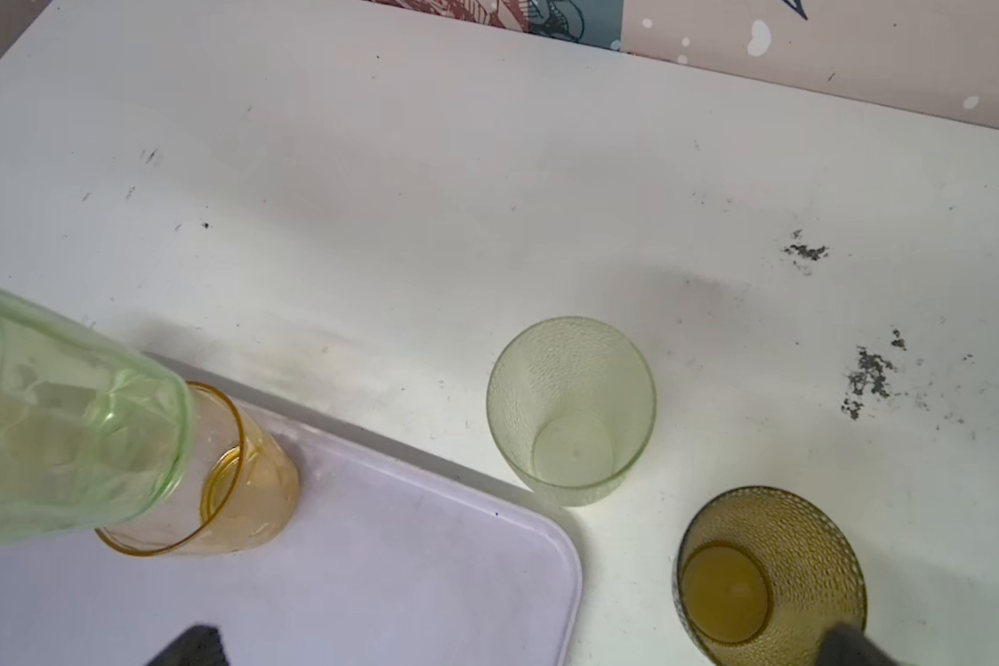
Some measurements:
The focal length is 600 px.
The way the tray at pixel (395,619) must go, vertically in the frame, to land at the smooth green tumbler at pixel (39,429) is up.
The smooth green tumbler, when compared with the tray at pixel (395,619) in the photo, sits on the left.
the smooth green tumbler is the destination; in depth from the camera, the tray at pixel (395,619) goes closer
